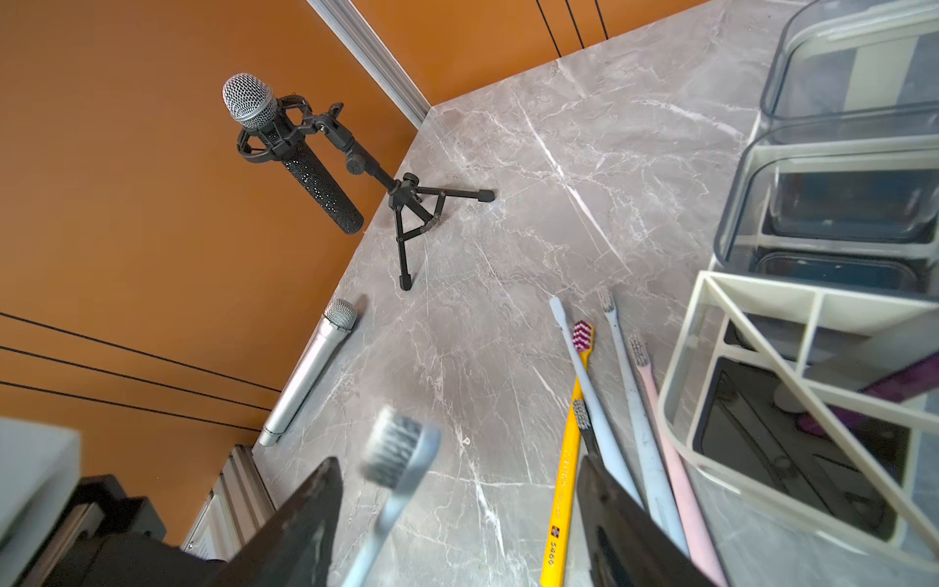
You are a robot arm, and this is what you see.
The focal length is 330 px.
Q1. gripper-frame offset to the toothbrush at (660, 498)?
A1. right by 4.9 inches / down by 4.4 inches / forward by 2.6 inches

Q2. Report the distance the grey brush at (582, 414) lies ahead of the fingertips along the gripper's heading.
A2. 4.7 inches

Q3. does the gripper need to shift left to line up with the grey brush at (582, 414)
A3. no

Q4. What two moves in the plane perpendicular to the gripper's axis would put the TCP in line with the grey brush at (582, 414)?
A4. right by 3.6 inches / down by 4.0 inches

